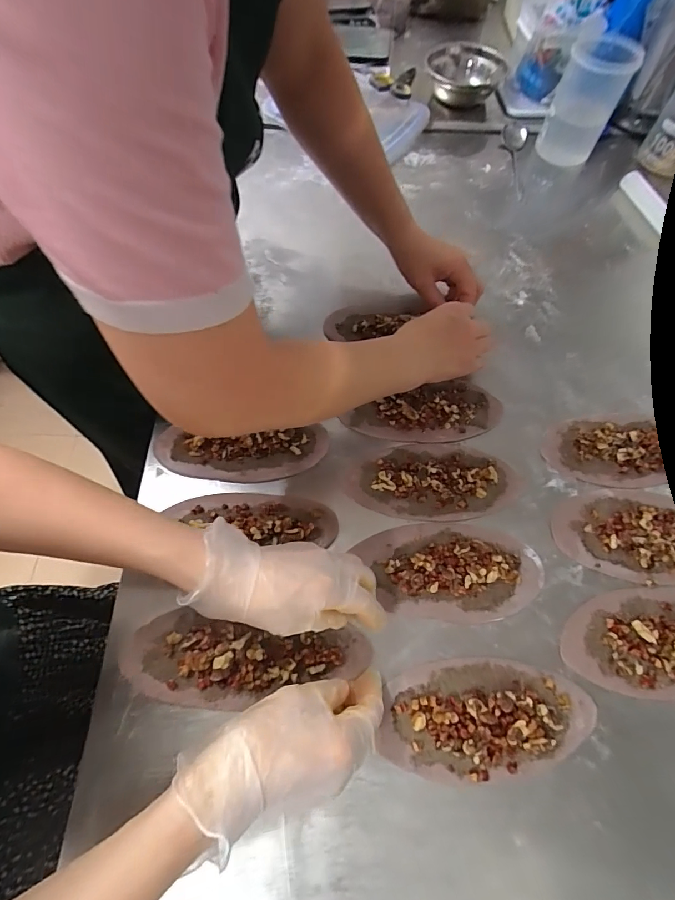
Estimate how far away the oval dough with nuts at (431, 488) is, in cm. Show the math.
Edge pixels: (345, 480), (519, 487)
Actual span: about 18.5 cm
Apparent span = sqrt((519 - 345)^2 + (487 - 480)^2) = 174 px
Focal length: about 410 px
Distance from the camera = focal length * actual span / apparent span = 410 * 18.5 / 174 = 43.6 cm
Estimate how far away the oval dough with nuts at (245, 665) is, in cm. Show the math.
Edge pixels: (124, 649), (358, 676)
Actual span: about 20.9 cm
Apparent span = sqrt((358 - 124)^2 + (676 - 649)^2) = 236 px
Distance from the camera = focal length * actual span / apparent span = 410 * 20.9 / 236 = 36.3 cm
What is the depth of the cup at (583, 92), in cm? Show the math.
Edge pixels: (620, 35), (547, 163)
Actual span: about 23.3 cm
Apparent span = sqrt((620 - 547)^2 + (163 - 35)^2) = 147 px
Distance from the camera = focal length * actual span / apparent span = 410 * 23.3 / 147 = 65.0 cm
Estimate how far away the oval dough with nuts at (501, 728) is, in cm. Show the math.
Edge pixels: (383, 719), (598, 717)
Actual span: about 18.2 cm
Apparent span = sqrt((598 - 383)^2 + (719 - 717)^2) = 215 px
Distance from the camera = focal length * actual span / apparent span = 410 * 18.2 / 215 = 34.7 cm
